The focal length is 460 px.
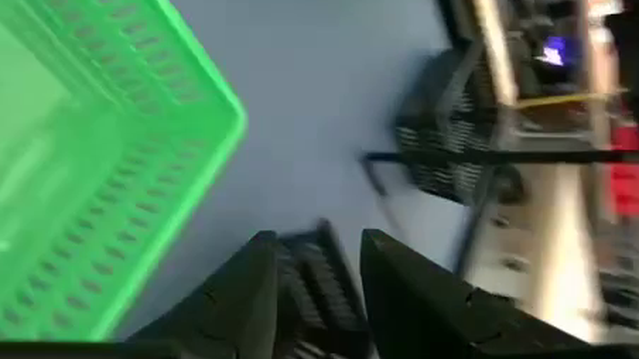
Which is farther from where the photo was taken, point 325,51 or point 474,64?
point 474,64

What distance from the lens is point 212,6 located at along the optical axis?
258 mm

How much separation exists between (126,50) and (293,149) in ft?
0.517

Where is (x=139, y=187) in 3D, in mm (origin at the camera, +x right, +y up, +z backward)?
(-76, -3, -185)

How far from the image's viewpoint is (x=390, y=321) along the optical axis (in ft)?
0.286

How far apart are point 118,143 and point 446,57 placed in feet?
1.226

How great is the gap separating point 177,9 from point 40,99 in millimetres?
91

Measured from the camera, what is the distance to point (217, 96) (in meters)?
0.184

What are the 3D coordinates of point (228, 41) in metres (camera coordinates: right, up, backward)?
(-0.055, 0.083, -0.269)

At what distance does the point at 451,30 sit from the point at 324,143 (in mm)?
284

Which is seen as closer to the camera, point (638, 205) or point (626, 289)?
point (638, 205)

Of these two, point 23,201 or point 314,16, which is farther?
point 314,16

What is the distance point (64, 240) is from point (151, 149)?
0.053 meters

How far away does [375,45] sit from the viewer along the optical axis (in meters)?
0.410

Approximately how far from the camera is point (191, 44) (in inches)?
6.44

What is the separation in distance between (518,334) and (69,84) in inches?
7.74

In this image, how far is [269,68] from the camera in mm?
298

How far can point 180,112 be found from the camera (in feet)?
0.645

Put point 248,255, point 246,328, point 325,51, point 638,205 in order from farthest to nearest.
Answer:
point 638,205 > point 325,51 > point 248,255 > point 246,328

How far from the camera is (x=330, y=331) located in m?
0.300

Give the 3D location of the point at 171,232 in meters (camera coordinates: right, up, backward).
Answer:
(-0.055, -0.020, -0.166)

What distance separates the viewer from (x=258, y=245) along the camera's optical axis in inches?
3.73

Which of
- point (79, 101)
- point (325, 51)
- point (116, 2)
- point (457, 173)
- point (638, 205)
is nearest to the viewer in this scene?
point (116, 2)
